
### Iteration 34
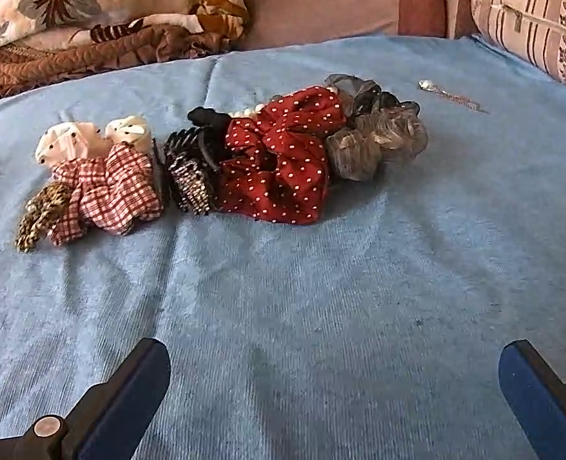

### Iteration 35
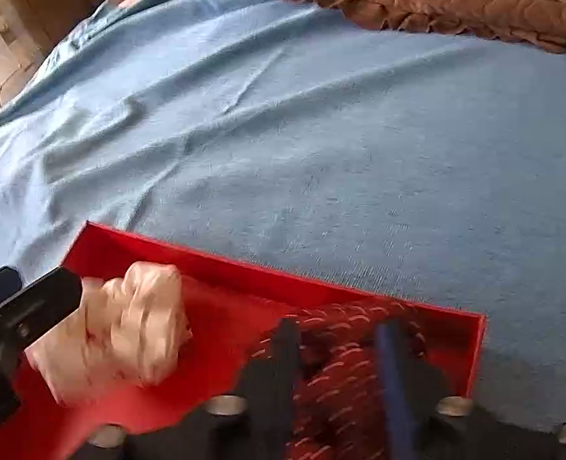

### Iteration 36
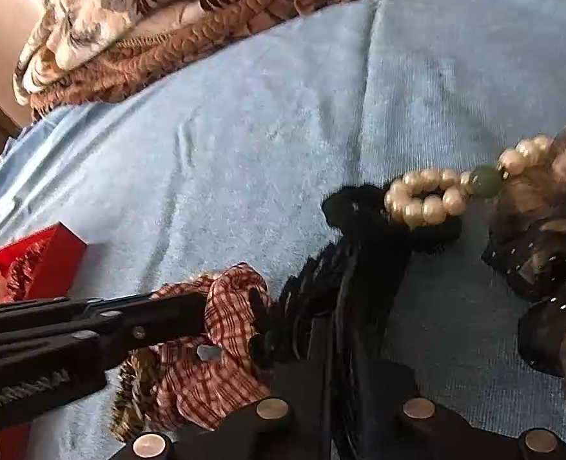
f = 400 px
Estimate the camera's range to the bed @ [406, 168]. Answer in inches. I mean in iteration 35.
9.3 in.

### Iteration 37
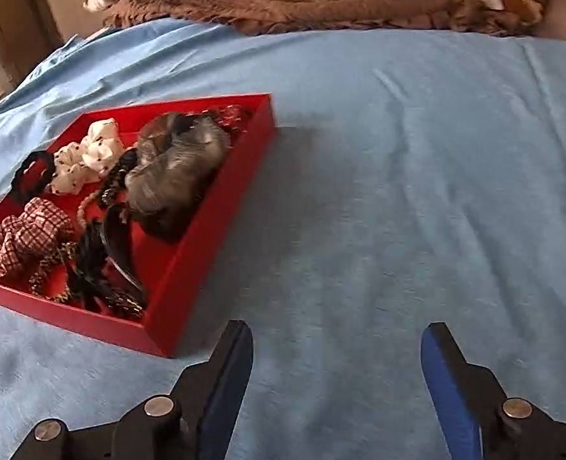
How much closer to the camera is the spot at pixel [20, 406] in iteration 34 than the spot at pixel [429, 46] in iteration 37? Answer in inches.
11.7 in.
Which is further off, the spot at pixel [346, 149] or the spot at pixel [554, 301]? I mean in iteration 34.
The spot at pixel [346, 149].
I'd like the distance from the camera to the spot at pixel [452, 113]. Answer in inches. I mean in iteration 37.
12.8 in.
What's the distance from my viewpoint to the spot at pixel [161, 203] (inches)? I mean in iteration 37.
9.2 in.
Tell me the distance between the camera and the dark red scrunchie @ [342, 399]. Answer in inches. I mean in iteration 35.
4.6 in.
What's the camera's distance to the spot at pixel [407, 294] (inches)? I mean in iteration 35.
7.5 in.
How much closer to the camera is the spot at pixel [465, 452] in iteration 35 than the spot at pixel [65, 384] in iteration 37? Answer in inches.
5.8 in.
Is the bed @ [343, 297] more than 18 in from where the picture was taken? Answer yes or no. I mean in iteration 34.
No.
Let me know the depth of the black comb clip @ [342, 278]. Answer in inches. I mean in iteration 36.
5.5 in.
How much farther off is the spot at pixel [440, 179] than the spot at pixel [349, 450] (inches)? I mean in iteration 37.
4.5 in.
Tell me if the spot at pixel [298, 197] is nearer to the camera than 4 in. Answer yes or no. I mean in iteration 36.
No.
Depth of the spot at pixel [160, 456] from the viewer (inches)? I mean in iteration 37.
2.6 in.
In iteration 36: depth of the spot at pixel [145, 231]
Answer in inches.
11.6 in.
